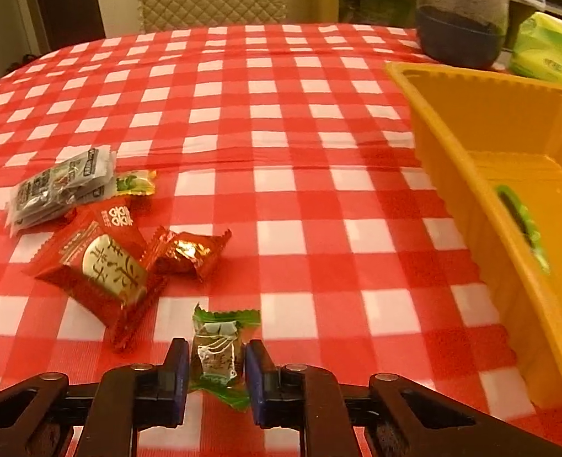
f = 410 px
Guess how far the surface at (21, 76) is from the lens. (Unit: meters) about 0.484 m
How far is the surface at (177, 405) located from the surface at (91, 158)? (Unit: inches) about 8.3 in
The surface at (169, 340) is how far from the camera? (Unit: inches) about 7.7 in
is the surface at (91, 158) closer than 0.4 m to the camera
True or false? true
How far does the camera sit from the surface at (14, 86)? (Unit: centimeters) about 44.5 cm
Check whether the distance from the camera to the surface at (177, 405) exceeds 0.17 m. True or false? false
